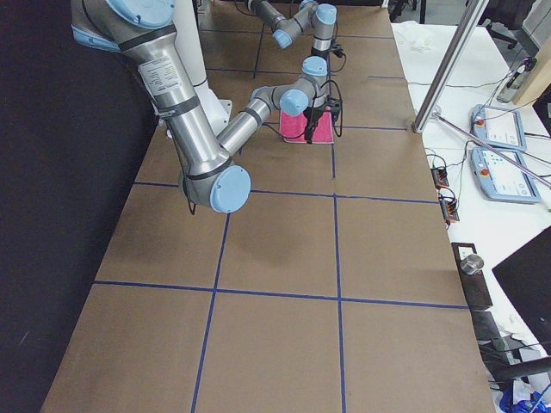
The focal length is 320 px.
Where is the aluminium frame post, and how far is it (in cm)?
(470, 15), 102.6 cm
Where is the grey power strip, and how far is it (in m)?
(508, 91), 1.688 m
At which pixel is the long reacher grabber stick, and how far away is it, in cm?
(521, 168), 140.7 cm
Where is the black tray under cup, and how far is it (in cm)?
(477, 292), 105.8 cm
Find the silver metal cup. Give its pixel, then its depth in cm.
(472, 263), 109.4 cm
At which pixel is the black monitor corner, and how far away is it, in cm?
(524, 275), 88.7 cm
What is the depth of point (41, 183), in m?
0.878
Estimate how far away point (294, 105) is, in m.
0.933
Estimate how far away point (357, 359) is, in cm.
91.0
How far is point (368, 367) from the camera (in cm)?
89.7
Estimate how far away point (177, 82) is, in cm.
63.7
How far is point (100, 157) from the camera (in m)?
1.168
